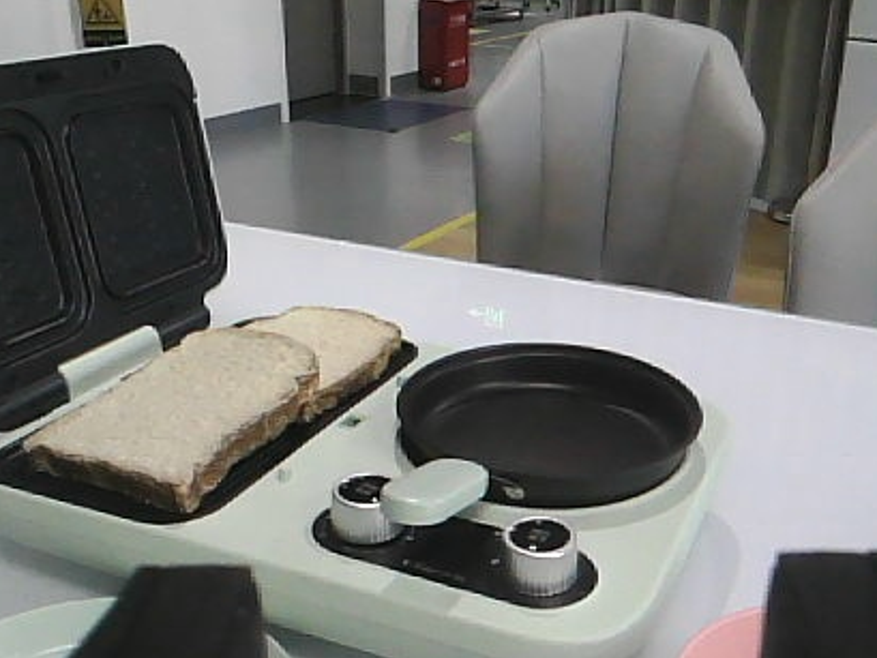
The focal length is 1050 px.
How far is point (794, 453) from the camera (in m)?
0.685
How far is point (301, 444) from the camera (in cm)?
55.6
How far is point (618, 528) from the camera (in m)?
0.487
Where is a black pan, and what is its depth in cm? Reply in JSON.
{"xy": [573, 425], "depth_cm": 59.0}
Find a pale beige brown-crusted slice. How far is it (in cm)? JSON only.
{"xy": [159, 440], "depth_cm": 51.6}
